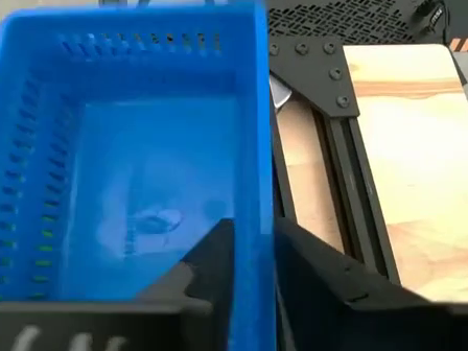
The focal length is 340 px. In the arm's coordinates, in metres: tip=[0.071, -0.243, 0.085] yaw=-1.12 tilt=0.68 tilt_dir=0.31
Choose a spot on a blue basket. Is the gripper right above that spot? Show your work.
Blue basket: pixel (125, 182)
Spot straight below the gripper: (222, 251)
Error right in the picture ≈ -0.055 m
Error up in the picture ≈ 0.036 m
Picture right, in the arm's axes = (cos(yaw), sin(yaw)) = (cos(-1.12), sin(-1.12)) = (0.436, -0.900)
Picture up, in the arm's axes = (-sin(yaw), cos(yaw)) = (0.900, 0.436)
Move = error right × picture right + error up × picture up = -0.055 × (0.436, -0.900) + 0.036 × (0.900, 0.436) = (0.008, 0.065) m
Target = tip + move = (0.071, -0.243) + (0.008, 0.065) = (0.079, -0.178) m
Distance to move = √(0.008² + 0.065²) = 0.065 m
Lined up (within 0.02 m)? 0.065 ≥ 0.02, so no
